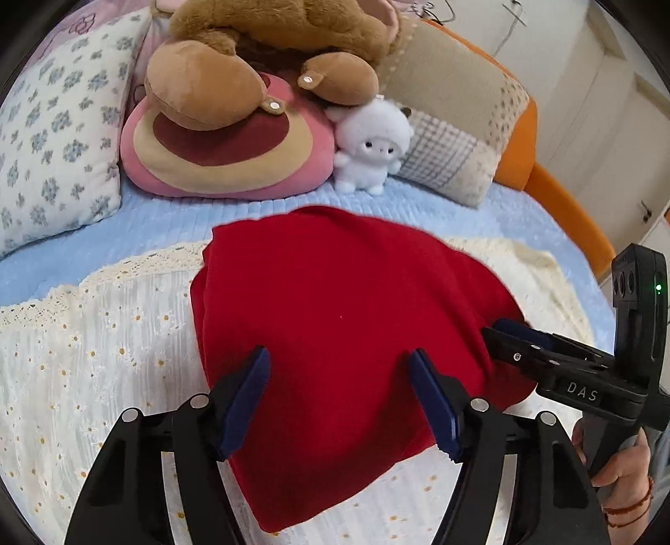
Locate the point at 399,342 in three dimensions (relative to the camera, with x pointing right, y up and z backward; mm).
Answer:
(34, -30, -135)

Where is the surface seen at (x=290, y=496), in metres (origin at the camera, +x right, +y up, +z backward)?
(-0.021, -0.097, -0.089)

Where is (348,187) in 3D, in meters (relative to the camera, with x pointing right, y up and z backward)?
(0.020, 0.165, -0.406)

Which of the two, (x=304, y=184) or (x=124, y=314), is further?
(x=304, y=184)

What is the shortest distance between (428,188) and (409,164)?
8.7 centimetres

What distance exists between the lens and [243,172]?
288 mm

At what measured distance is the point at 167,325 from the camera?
191mm

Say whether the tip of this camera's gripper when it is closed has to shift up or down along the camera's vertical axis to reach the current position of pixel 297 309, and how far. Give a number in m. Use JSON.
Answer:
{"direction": "up", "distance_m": 0.023}

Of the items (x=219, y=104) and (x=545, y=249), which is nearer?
(x=219, y=104)

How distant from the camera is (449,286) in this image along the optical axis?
0.525 feet

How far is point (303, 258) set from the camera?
0.505 feet

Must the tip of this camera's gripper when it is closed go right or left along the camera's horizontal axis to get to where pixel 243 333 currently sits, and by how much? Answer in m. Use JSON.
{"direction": "left", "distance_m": 0.046}

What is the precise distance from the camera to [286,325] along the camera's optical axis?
128mm

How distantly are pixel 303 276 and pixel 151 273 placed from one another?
0.189 m

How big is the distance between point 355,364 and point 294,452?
0.052 metres

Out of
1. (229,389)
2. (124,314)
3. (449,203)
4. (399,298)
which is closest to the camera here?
(229,389)

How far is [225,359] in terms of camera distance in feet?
0.380

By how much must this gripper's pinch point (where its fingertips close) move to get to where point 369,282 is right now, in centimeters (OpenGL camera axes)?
(2.0, 3.8, -2.1)

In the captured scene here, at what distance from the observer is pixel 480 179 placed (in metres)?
0.450

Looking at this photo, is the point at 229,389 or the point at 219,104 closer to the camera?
the point at 229,389

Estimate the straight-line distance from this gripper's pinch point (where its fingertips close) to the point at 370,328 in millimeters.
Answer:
23

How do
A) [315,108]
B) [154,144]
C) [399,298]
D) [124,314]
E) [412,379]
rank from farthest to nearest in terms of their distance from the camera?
[315,108], [154,144], [124,314], [399,298], [412,379]

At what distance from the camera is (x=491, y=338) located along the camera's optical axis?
0.490 feet

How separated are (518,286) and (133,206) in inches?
24.51

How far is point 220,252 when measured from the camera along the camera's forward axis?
15.1 cm

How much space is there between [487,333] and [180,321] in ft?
0.806

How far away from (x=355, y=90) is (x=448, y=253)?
27.4 cm
